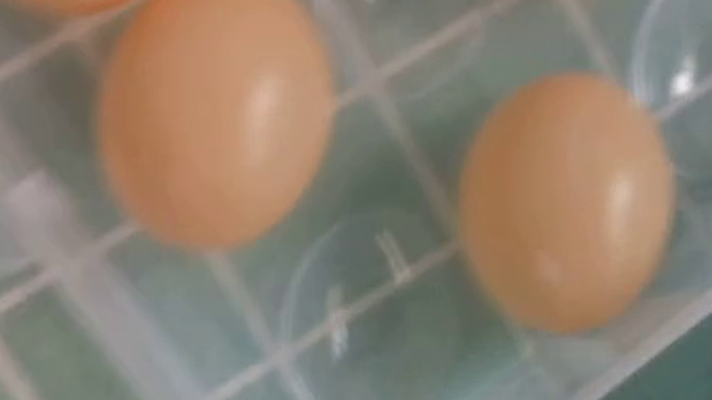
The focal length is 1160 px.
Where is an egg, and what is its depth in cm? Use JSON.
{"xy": [567, 188], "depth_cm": 22.1}
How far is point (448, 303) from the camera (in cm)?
26.0
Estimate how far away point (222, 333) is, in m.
0.25
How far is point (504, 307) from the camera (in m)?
0.23
